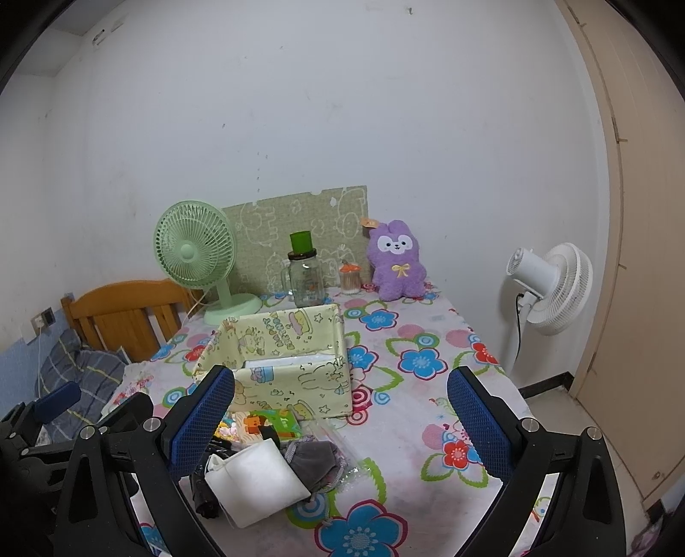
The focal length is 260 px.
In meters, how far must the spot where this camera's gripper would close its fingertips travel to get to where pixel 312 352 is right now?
0.322

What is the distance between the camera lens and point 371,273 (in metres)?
0.775

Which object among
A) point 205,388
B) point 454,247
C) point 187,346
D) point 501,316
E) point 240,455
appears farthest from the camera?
point 501,316

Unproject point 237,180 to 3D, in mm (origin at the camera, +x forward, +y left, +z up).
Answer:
(669, 296, 325)

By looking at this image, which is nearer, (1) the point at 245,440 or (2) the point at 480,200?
(1) the point at 245,440

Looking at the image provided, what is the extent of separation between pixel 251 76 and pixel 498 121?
764 mm

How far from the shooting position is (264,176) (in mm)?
669

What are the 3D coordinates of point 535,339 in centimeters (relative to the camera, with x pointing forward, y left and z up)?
(88.0, -82.6, -19.2)

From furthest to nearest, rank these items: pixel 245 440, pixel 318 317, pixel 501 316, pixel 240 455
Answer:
1. pixel 501 316
2. pixel 318 317
3. pixel 245 440
4. pixel 240 455

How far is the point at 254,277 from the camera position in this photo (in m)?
0.778

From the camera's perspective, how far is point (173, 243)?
0.504 metres

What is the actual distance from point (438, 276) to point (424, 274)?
0.517 feet

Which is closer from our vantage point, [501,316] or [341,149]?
[341,149]

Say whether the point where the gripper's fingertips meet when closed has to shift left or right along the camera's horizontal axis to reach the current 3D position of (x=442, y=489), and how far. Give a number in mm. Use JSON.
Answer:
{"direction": "right", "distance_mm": 103}

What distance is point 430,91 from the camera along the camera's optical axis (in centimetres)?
56.6

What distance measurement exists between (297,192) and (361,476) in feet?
2.212

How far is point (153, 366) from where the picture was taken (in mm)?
464

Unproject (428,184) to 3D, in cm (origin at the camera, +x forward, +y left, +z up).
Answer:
(67.6, -25.0, 31.2)

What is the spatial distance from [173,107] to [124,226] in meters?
0.449

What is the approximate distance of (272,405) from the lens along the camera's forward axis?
0.997 feet

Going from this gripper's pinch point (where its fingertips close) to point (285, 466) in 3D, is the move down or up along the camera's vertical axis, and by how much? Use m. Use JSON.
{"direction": "down", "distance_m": 0.124}

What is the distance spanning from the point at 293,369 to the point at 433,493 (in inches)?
8.14

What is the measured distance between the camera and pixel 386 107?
592 mm

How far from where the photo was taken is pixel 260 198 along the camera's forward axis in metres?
0.693

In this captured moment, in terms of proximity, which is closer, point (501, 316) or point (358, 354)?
point (358, 354)

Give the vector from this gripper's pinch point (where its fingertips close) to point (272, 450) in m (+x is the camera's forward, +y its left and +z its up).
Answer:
(0.085, 0.066, -0.113)

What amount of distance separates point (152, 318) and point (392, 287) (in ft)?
2.857
